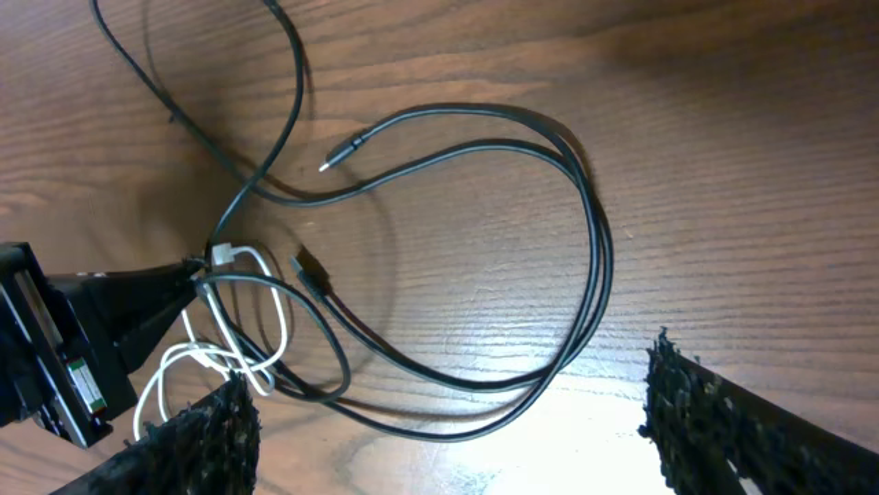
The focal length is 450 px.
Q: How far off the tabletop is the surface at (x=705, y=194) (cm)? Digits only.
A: 0.0
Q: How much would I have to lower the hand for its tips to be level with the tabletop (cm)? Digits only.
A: 15.5
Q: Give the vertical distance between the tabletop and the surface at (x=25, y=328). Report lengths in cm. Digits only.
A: 13.1
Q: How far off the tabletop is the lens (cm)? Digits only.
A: 23.8
